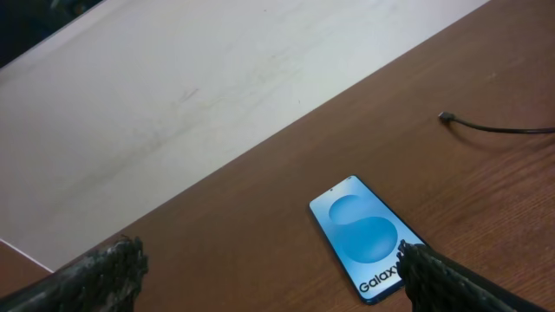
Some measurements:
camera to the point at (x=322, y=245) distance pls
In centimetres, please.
About 32.0 centimetres.
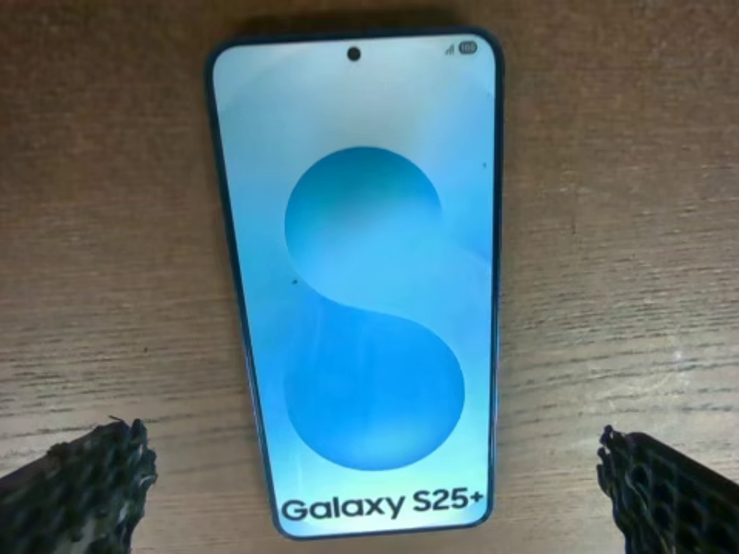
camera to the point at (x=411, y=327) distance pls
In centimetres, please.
About 14.9 centimetres.
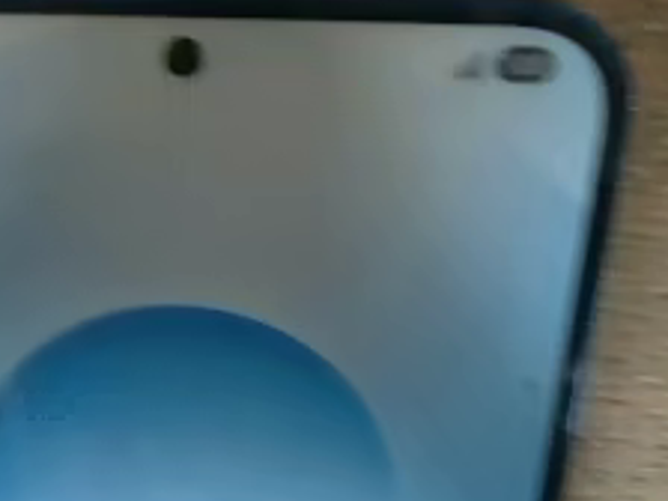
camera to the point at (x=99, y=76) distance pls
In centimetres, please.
About 8.4 centimetres.
